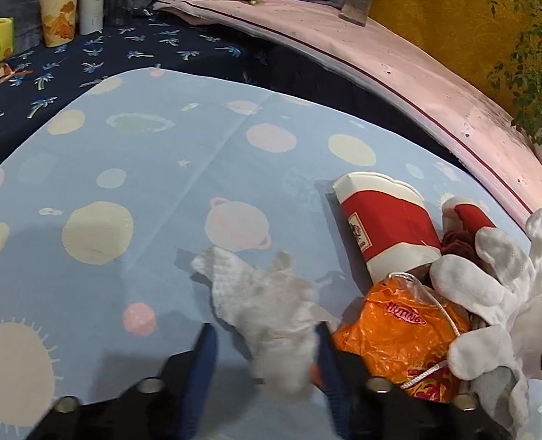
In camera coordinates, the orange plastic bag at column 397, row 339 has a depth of 5.0 in.
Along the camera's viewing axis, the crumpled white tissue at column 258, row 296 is 5.7 in out.
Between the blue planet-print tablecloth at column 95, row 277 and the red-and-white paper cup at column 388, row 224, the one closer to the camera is the blue planet-print tablecloth.
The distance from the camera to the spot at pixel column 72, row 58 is 15.1 in.
